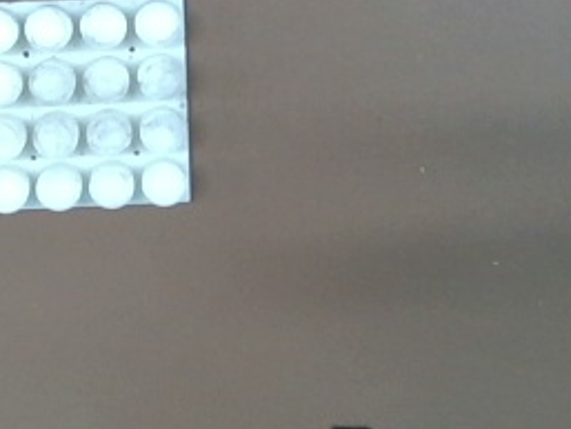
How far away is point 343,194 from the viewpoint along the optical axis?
553 millimetres

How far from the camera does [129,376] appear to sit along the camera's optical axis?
1.845 feet

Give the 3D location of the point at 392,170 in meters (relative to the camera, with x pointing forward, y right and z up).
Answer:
(0.553, 0.064, 0.029)

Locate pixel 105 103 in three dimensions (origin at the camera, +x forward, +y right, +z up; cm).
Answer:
(49.9, -10.7, 6.6)

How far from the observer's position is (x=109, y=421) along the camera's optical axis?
0.569 metres

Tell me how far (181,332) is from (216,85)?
6.34 inches

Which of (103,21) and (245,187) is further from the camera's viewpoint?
(245,187)

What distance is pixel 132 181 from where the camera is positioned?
20.10 inches

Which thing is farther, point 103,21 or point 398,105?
point 398,105

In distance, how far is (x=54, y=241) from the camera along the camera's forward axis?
20.85 inches

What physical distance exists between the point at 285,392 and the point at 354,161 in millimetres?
159

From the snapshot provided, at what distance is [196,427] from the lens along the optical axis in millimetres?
580

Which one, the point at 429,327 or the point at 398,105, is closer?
the point at 398,105

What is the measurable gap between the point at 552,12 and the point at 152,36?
0.794 feet

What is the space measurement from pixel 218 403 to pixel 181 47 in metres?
0.235

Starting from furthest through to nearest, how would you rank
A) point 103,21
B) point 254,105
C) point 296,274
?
1. point 296,274
2. point 254,105
3. point 103,21

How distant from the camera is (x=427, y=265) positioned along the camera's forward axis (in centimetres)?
57.4

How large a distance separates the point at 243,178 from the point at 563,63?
0.207 meters

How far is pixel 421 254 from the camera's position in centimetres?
57.2

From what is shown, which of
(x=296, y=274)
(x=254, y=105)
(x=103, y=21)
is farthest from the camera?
(x=296, y=274)

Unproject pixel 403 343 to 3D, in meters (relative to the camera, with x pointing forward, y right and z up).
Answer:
(0.587, 0.074, -0.082)

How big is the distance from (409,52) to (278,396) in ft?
0.778

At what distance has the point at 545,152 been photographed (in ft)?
1.855
